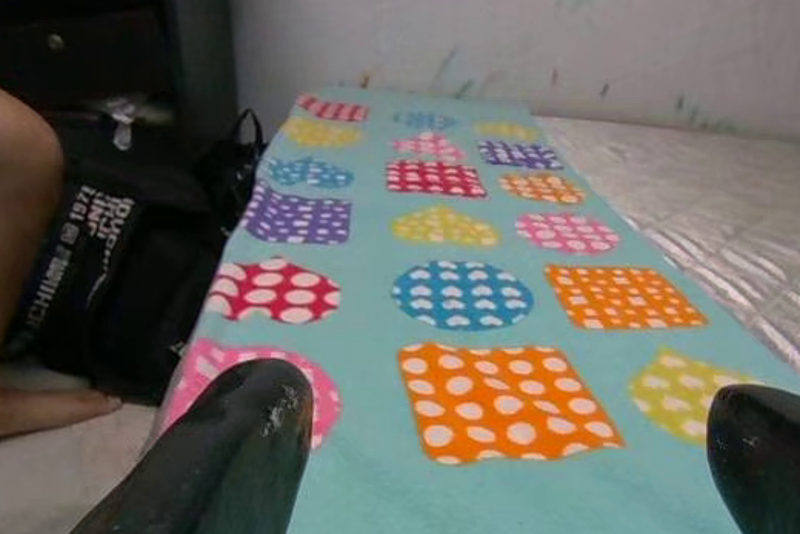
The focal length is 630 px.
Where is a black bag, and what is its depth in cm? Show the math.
Pixel: (125, 267)
Opposite edges: (86, 377), (157, 168)
Size in pixels = √((157 − 86)² + (377 − 168)²) = 221 px
Real size ≈ 36.2 cm
Depth = focal length × real size ÷ size in pixels = 630 × 36.2 ÷ 221 = 103.2 cm
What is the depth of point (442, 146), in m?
1.019
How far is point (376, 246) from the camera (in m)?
0.659
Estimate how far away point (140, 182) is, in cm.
98.8
